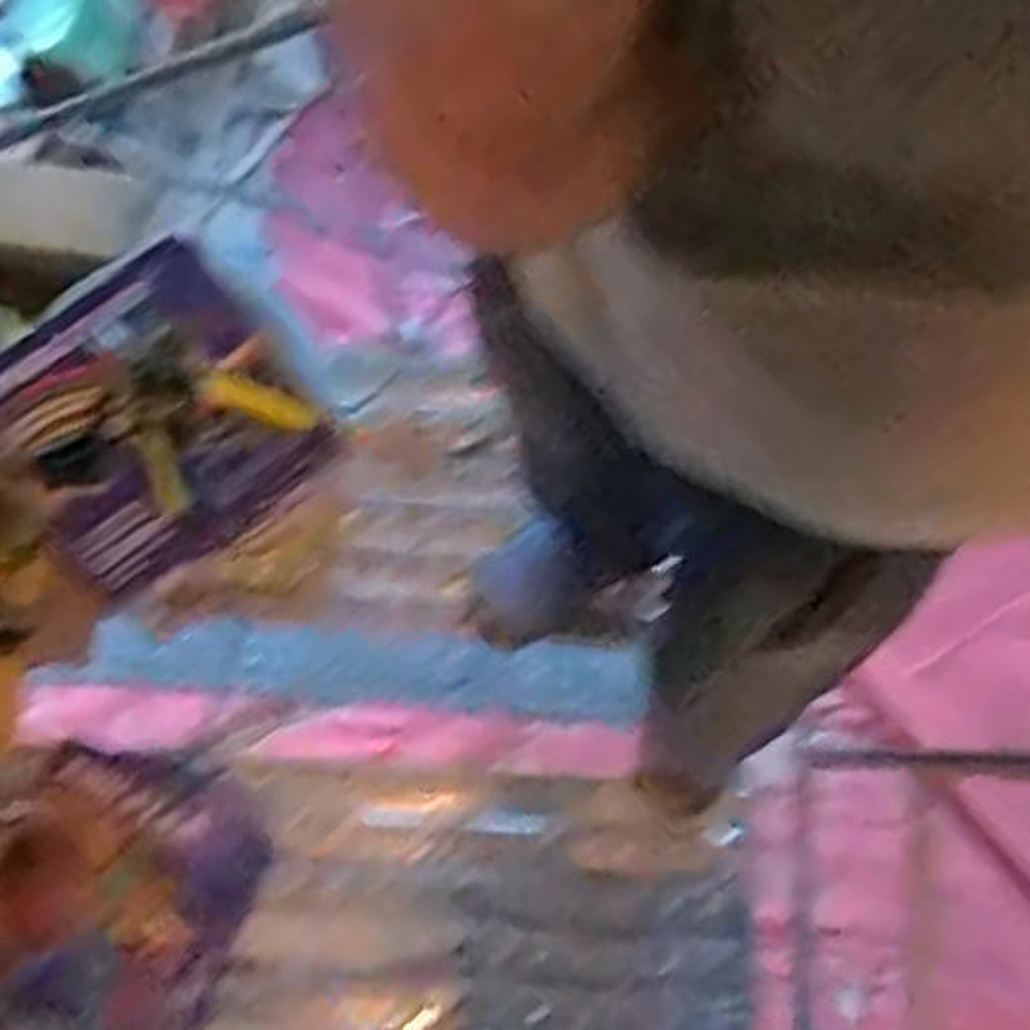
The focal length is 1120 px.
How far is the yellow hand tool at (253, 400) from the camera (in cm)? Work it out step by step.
Edge pixels: (199, 381), (321, 422)
True size across the view ~ 12.0 cm
Size in pixels = sqrt((321 - 199)**2 + (422 - 381)**2) = 129 px
Depth = focal length * true size / size in pixels = 1120 * 12.0 / 129 = 104.2 cm
